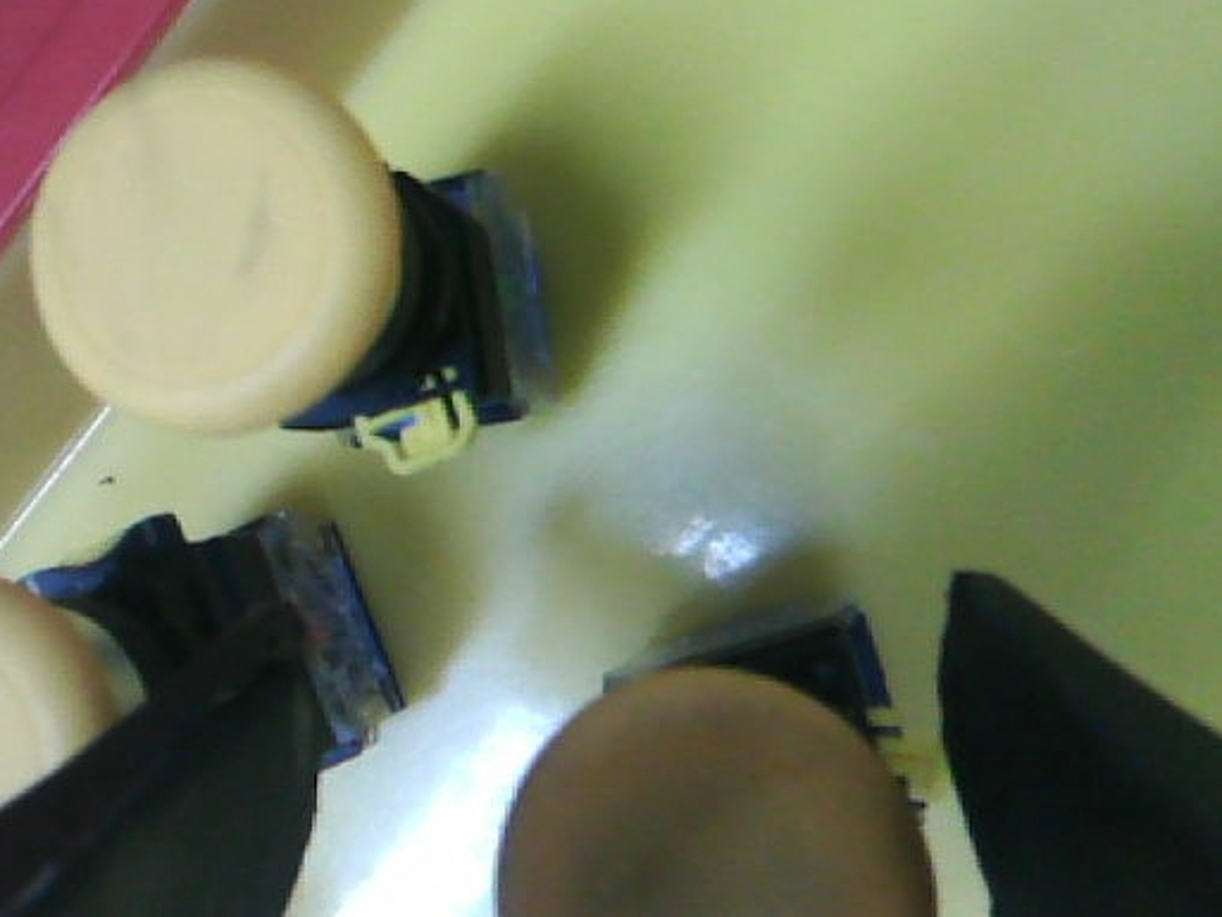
[request] How wide is the yellow cap at pixel (217, 220), so I know how far to open the claw?
[reply] 3.7 cm
[request] How far into the scene is the yellow cap at pixel (217, 220), counting from the camera?
[reply] 11.5 cm
